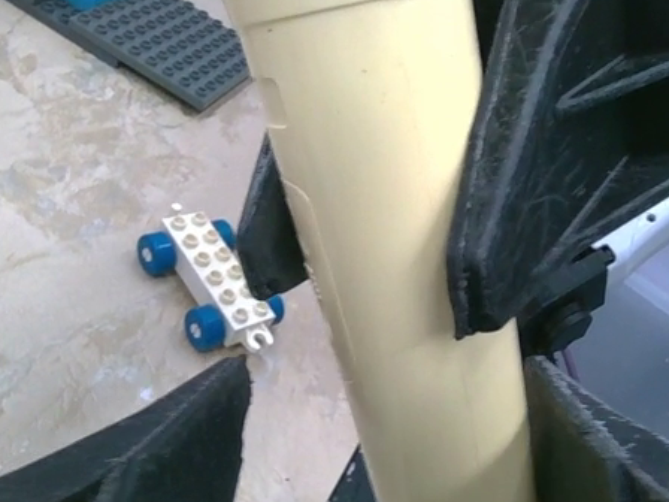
Work out how far the spot at pixel (x=396, y=108) is from the camera's viewpoint. Reply in plain English.
That's 0.088 meters.

Now find how far the spot at pixel (x=647, y=404) is from the spot at pixel (x=615, y=85). Reply in plain English.
Close to 0.523 meters.

Can you tell how far the spot at pixel (x=306, y=442) is from the camera? Reply in plain English.
0.404 meters, roughly.

What depth does the camera see the spot at pixel (x=518, y=156) at? Reply in plain English.
Close to 0.088 meters.

What's the camera depth reading for the spot at pixel (x=647, y=404)? Reply in plain English.
Around 0.545 meters.

Based on this photo, what's the distance between the spot at pixel (x=477, y=72) and the spot at pixel (x=306, y=442)? Reply in plain English.
Close to 0.344 meters.

How far back from the lens is the spot at pixel (x=477, y=72)? Reply in plain English.
Maybe 0.095 meters.

